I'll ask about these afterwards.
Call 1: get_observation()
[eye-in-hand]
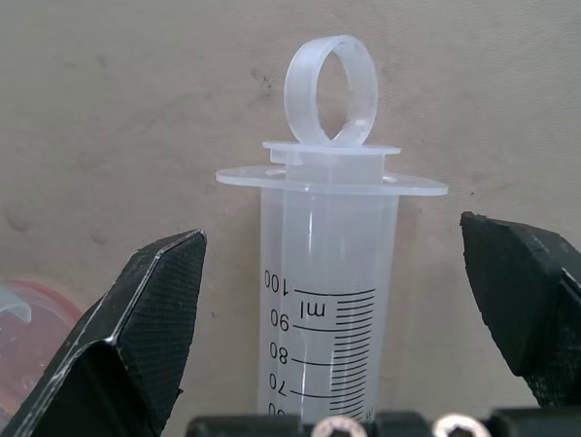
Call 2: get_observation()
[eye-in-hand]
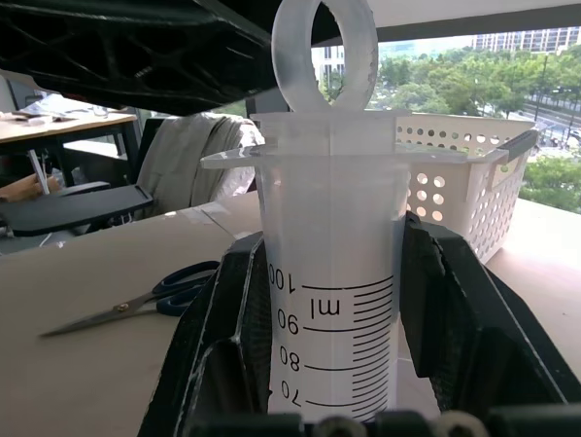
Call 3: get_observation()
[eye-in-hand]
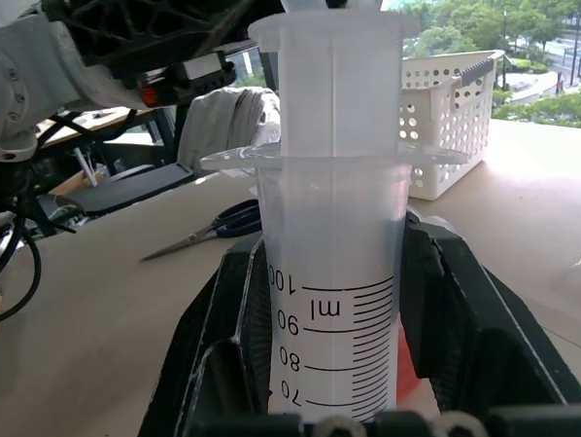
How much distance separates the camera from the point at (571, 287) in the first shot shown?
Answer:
6.4 cm
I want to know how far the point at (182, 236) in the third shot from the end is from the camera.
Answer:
9.3 cm
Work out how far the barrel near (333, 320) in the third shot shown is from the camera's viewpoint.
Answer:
8.6 cm
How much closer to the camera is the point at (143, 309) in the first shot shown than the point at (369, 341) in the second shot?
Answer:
2.2 cm
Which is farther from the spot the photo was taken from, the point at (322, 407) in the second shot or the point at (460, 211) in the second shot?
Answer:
the point at (460, 211) in the second shot
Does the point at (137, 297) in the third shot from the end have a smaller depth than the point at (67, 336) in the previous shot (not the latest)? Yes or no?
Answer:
yes
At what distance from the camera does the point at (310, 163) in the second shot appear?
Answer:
8.0 cm
